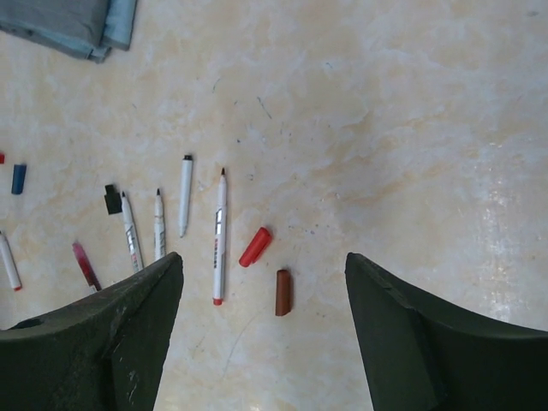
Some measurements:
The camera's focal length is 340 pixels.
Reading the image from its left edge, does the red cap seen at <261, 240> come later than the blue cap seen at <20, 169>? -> Yes
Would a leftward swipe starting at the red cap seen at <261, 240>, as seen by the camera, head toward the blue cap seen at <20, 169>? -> Yes
